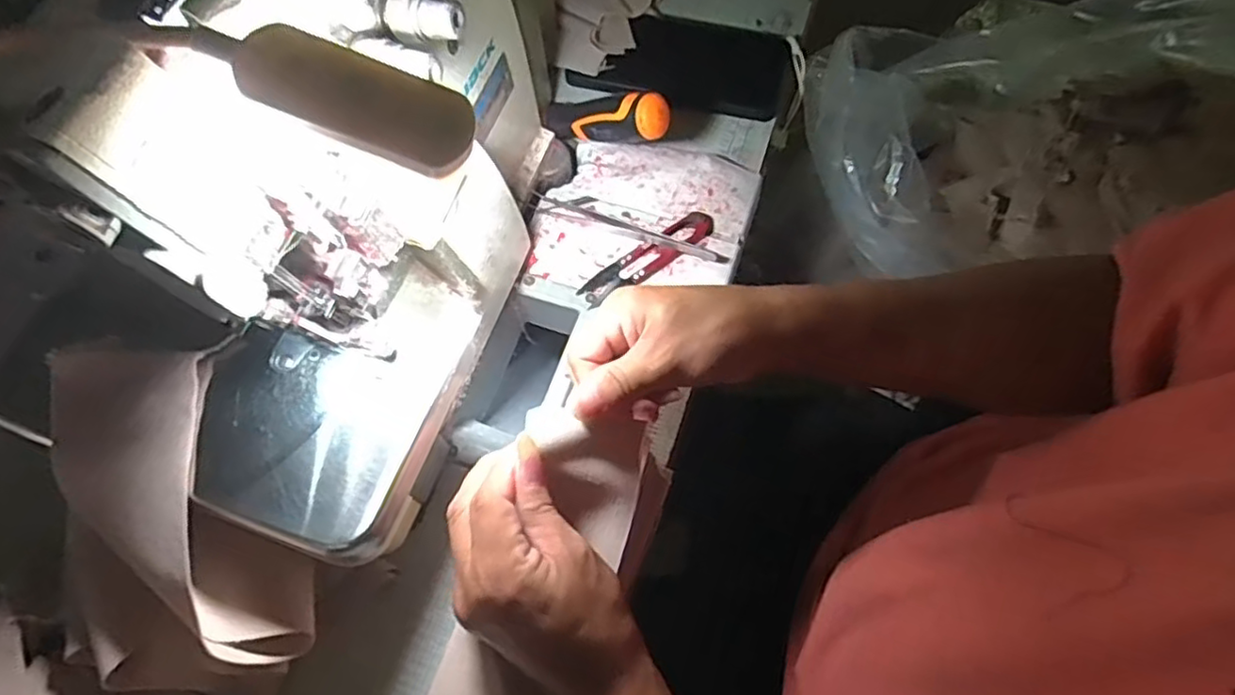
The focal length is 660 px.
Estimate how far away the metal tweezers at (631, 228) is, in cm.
45.9
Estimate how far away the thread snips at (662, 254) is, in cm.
45.1
